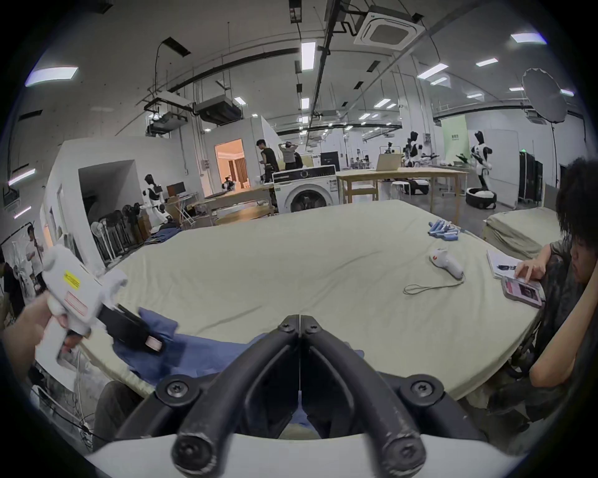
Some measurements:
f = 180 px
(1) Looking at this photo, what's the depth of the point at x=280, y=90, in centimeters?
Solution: 665.0 centimeters
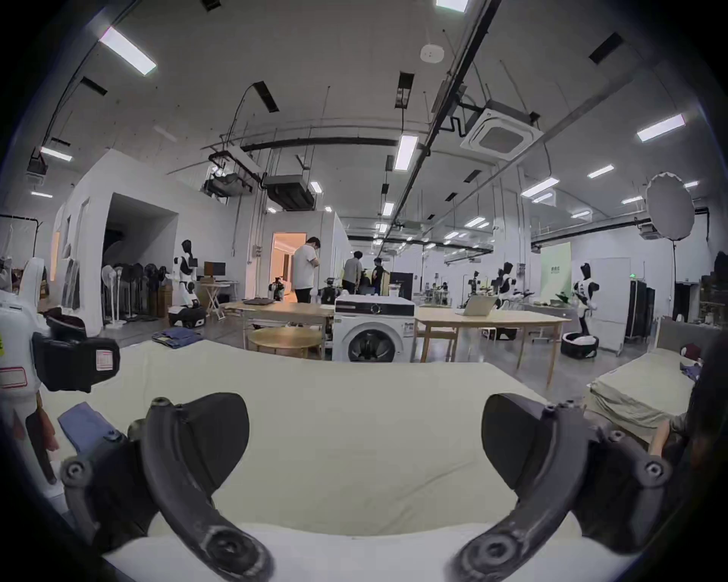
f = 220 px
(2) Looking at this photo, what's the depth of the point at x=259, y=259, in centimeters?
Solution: 617.7 centimeters
